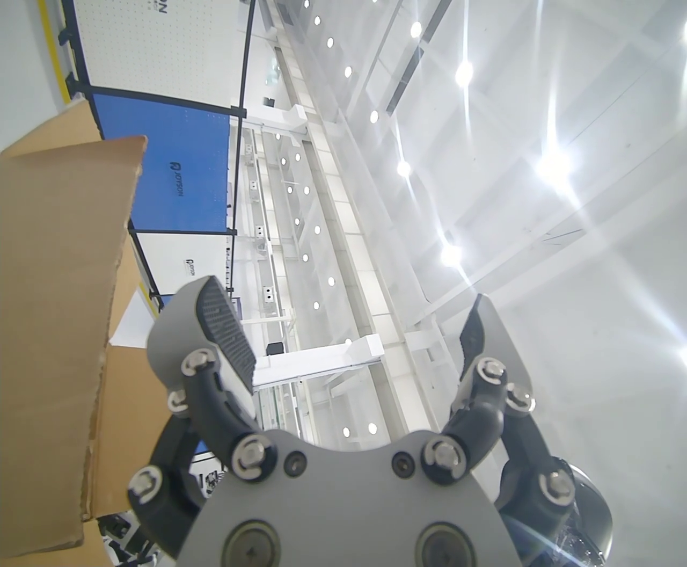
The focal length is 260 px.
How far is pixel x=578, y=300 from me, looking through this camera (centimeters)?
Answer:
345
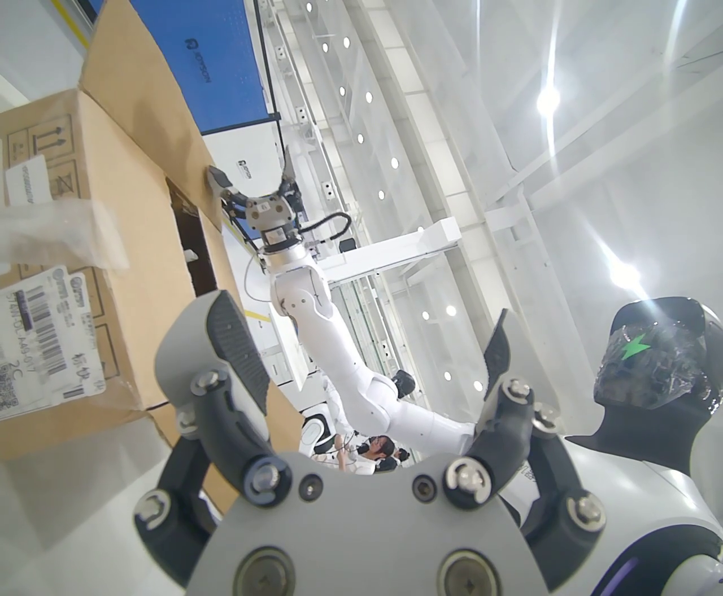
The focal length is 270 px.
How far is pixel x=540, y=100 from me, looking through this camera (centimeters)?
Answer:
429
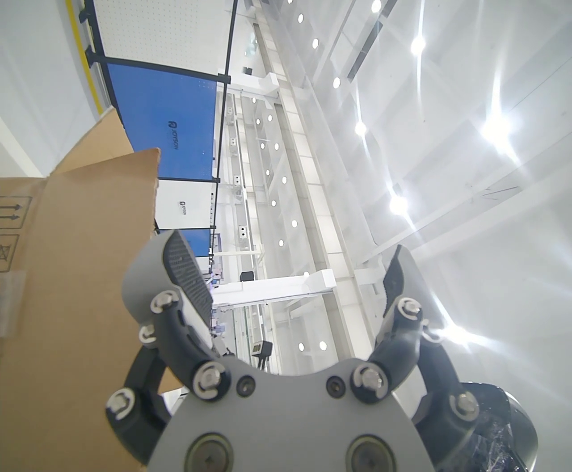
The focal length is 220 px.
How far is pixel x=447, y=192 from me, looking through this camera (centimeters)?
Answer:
417
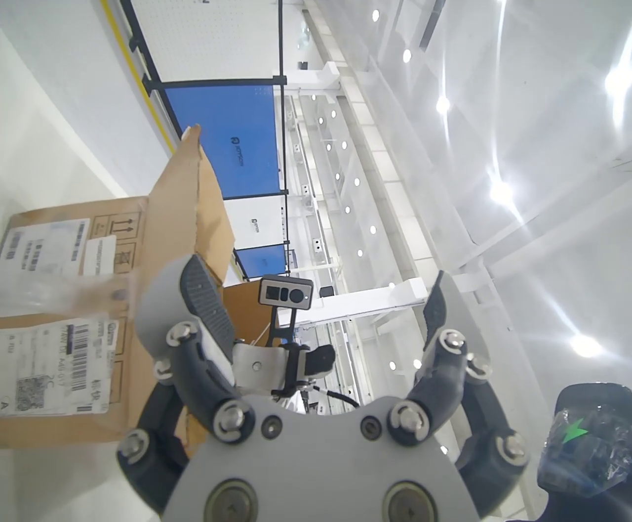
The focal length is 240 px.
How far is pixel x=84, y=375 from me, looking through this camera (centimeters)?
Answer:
18
